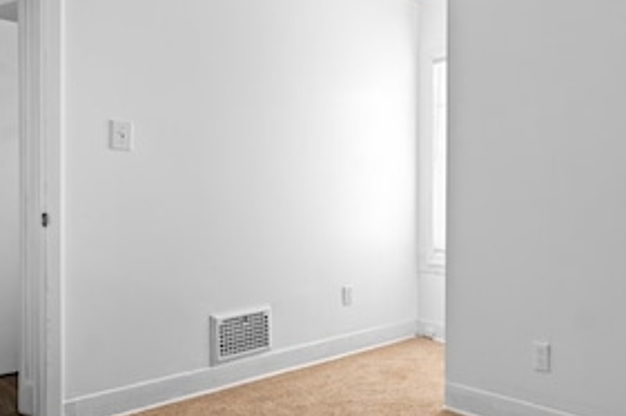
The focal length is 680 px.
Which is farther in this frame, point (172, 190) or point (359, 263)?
point (359, 263)

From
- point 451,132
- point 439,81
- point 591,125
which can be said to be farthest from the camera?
point 439,81

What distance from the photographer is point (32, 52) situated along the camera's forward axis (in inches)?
122

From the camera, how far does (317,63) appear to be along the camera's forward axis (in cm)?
400

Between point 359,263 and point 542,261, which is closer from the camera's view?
point 542,261

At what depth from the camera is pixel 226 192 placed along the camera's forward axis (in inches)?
143

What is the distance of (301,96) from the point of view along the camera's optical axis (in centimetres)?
393

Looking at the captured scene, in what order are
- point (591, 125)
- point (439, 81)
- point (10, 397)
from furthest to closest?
1. point (439, 81)
2. point (10, 397)
3. point (591, 125)

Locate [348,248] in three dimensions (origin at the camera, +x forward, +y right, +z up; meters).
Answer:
(4.19, 0.24, -0.24)

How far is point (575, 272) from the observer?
8.45 ft

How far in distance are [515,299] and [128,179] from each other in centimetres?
183

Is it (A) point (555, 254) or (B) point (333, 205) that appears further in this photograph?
(B) point (333, 205)

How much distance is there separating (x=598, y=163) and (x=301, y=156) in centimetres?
186

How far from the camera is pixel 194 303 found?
3.51 m

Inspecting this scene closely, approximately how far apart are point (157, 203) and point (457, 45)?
1594 mm

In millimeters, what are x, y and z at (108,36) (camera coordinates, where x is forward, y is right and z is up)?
(3185, -884, 762)

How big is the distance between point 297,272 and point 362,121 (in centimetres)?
103

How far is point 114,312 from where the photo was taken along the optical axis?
324 centimetres

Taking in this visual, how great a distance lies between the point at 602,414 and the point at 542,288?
1.77 ft

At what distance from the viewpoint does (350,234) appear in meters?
4.20

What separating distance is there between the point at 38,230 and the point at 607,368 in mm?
2408

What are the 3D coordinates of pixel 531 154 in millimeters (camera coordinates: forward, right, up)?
(2731, 913, 223)

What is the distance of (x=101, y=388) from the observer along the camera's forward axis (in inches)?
126
